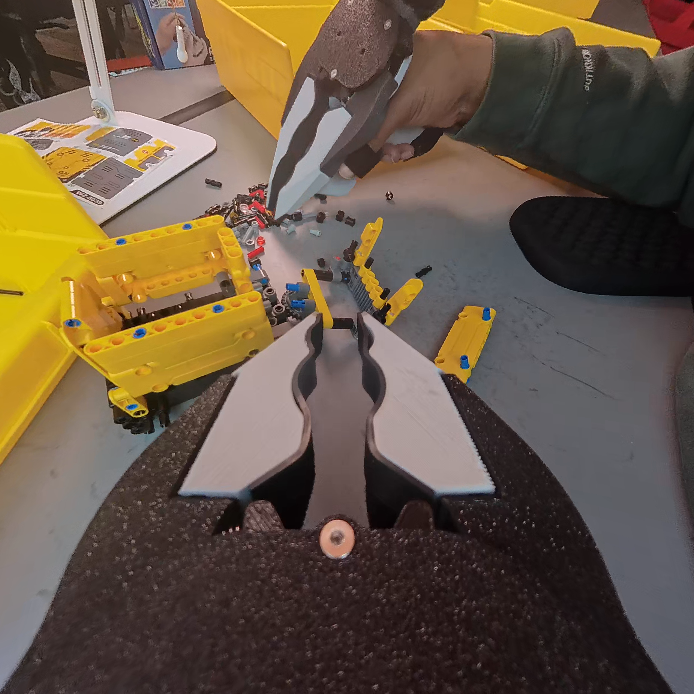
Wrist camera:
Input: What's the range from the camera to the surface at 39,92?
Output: Roughly 66.4 inches
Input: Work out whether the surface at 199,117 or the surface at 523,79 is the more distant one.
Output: The surface at 199,117
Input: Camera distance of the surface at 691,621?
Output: Roughly 5.7 inches
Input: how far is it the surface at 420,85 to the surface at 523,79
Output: Roughly 3.1 inches
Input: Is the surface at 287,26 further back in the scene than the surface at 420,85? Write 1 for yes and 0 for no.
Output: 1
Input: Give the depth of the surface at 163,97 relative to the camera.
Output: Roughly 16.6 inches
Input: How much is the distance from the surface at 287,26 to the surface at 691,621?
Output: Roughly 28.6 inches
